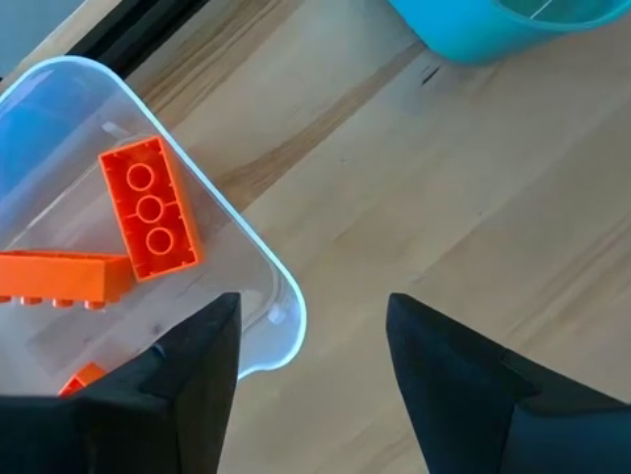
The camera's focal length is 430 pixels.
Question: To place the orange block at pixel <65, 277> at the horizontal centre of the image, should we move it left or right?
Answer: right

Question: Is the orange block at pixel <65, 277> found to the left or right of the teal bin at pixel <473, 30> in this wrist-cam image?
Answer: left

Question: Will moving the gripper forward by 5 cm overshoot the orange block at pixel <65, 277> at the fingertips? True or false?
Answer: false

